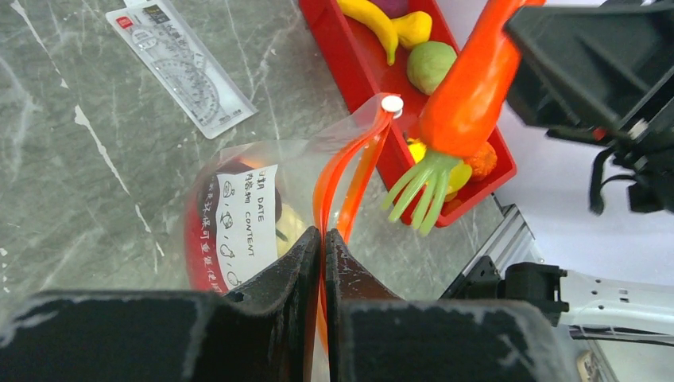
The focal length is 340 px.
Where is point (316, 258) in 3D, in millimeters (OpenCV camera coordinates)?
(-7, 22, 116)

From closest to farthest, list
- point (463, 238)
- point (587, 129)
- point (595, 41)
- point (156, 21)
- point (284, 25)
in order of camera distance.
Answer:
1. point (595, 41)
2. point (587, 129)
3. point (156, 21)
4. point (284, 25)
5. point (463, 238)

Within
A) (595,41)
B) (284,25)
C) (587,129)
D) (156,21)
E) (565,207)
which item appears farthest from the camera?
(565,207)

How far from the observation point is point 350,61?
504 millimetres

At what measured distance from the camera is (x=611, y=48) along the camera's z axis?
0.176 m

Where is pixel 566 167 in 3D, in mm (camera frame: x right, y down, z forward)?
(444, -49, 656)

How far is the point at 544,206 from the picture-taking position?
722mm

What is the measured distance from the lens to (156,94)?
1.252 ft

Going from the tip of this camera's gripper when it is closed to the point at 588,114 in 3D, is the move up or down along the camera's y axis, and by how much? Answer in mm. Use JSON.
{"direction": "up", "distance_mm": 60}

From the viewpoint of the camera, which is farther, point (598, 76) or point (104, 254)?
point (104, 254)

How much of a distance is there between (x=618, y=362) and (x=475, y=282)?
0.518 meters

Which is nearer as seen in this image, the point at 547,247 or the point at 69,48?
the point at 69,48

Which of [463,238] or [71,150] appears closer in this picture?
[71,150]

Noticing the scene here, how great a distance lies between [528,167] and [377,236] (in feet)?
1.339

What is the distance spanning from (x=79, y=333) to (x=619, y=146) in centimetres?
28.4

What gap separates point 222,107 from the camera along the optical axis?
1.382 ft

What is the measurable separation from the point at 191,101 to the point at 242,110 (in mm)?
62

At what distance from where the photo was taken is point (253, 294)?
0.257 feet

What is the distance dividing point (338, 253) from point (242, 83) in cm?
39.7

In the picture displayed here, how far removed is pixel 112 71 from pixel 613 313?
0.642 m

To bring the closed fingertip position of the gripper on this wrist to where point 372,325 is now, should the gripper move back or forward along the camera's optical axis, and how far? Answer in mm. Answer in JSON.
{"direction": "back", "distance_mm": 117}

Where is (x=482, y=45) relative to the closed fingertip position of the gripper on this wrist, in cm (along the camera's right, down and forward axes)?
(8.4, -9.5, 3.1)

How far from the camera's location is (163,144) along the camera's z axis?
1.216 ft

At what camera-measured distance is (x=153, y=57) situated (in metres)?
0.389

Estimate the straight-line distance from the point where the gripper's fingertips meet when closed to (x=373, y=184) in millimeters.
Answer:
388

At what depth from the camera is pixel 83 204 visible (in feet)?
1.030

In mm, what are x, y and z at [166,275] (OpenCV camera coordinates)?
(-167, 81, 336)
